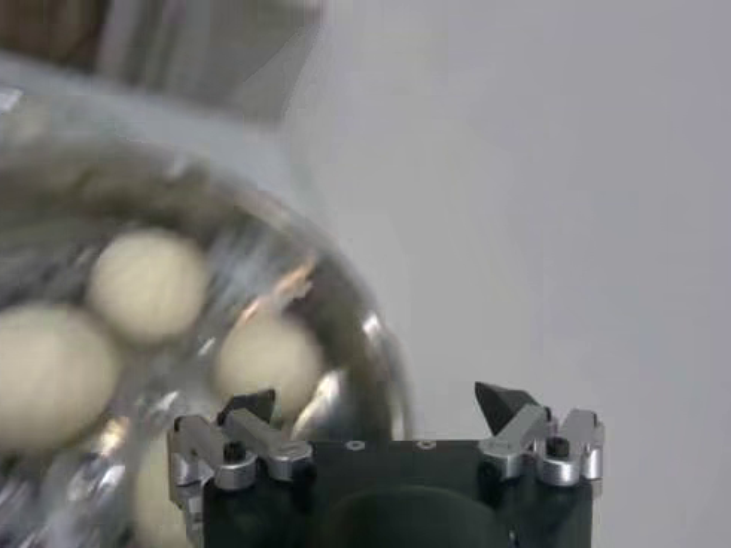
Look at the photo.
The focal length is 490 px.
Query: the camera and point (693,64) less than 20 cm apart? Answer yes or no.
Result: No
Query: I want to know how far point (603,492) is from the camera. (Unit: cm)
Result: 39.9 cm
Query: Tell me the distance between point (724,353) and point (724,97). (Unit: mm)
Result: 179 mm
